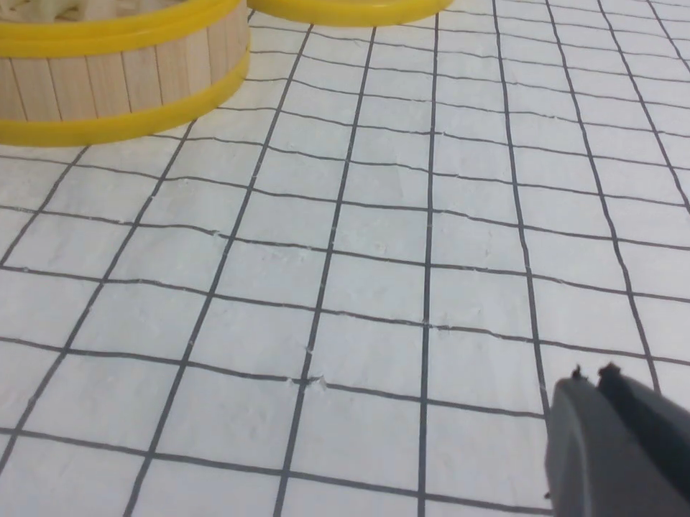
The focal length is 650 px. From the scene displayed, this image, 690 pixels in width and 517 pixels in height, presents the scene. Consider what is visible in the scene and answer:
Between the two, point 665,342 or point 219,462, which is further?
point 665,342

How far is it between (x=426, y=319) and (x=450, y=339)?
14 millimetres

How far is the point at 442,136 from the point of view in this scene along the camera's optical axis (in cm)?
40.0

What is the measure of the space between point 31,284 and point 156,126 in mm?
128

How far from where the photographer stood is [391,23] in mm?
511

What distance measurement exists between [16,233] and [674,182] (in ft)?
1.164

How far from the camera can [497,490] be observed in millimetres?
231

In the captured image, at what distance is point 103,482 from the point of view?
0.729ft

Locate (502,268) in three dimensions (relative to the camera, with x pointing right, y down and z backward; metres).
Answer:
(0.076, 0.005, -0.317)

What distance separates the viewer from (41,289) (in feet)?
0.933

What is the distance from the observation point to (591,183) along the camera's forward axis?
376 mm

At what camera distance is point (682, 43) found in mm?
524

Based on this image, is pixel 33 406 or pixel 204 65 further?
pixel 204 65

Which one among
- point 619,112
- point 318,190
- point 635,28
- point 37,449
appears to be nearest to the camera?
point 37,449

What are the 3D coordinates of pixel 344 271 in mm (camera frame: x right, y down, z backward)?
(0, 6, -307)

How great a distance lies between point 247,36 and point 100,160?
0.136 m

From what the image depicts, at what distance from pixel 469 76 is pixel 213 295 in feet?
0.875

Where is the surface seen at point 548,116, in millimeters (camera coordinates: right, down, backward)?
(131, -92, -427)

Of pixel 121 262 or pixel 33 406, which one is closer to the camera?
pixel 33 406

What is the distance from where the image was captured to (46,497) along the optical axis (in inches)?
8.54

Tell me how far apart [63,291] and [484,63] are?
334 mm

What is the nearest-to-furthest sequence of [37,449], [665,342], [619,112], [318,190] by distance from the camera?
[37,449], [665,342], [318,190], [619,112]

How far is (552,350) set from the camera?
0.923ft
